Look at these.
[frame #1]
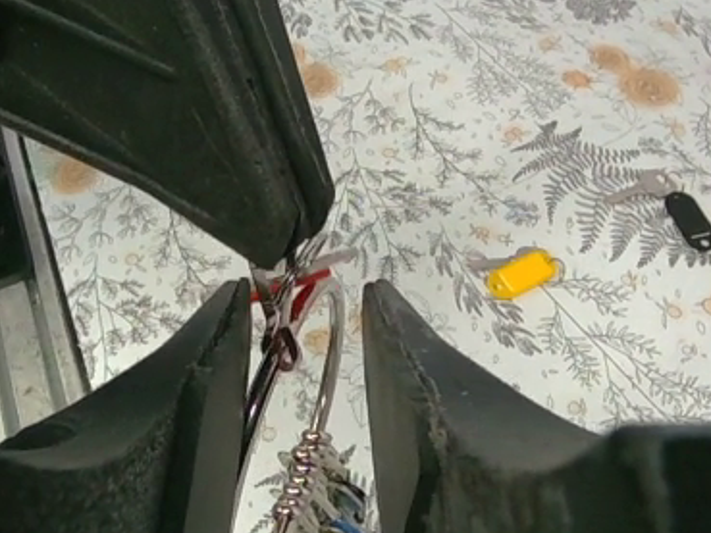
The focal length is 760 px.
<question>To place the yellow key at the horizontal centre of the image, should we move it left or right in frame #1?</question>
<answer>left</answer>
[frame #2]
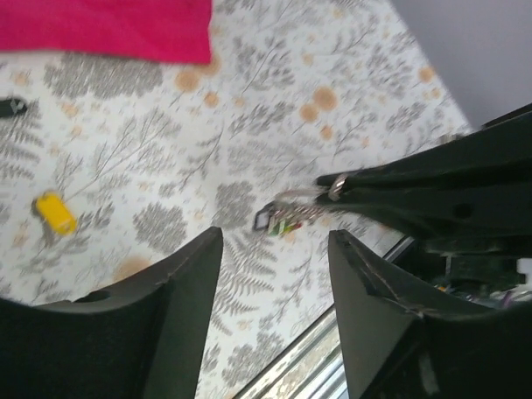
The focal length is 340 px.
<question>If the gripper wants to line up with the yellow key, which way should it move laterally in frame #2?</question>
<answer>left</answer>
